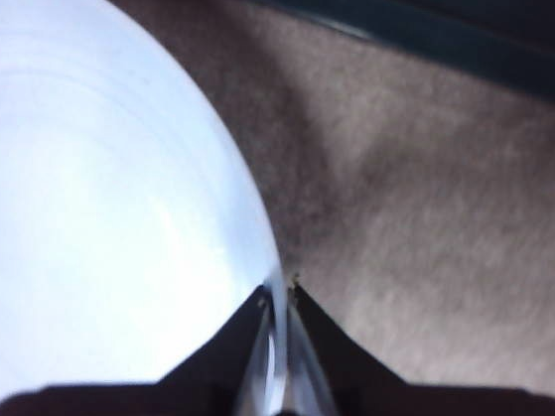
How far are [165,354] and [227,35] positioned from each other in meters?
0.11

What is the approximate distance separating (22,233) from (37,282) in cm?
1.9

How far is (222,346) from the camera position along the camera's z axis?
9.2 centimetres

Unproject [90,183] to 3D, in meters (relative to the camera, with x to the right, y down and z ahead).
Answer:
(-0.063, -0.008, 0.153)

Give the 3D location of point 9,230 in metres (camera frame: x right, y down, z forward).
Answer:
(-0.099, 0.008, 0.167)

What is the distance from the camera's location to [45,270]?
16.8cm

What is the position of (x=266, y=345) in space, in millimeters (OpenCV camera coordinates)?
(-3, 34, 111)

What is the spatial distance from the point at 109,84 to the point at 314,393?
0.11 m

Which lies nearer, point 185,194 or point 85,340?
point 185,194

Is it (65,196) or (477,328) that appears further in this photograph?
(65,196)

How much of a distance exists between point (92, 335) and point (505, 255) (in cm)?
14.4

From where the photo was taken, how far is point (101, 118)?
0.14 metres

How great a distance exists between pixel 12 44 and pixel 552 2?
0.15m

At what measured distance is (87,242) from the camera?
16.0 centimetres

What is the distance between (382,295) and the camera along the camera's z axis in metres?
0.14

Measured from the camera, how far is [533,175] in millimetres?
116

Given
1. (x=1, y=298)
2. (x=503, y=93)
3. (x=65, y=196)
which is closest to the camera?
(x=503, y=93)

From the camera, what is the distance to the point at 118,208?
6.01 inches

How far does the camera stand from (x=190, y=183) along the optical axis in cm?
14.2

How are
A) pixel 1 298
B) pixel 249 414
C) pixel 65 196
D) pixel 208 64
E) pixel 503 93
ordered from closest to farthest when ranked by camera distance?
1. pixel 249 414
2. pixel 503 93
3. pixel 208 64
4. pixel 65 196
5. pixel 1 298

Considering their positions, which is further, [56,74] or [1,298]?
[1,298]

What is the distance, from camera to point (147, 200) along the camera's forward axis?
0.15 metres

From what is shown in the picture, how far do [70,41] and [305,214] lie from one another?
0.09m
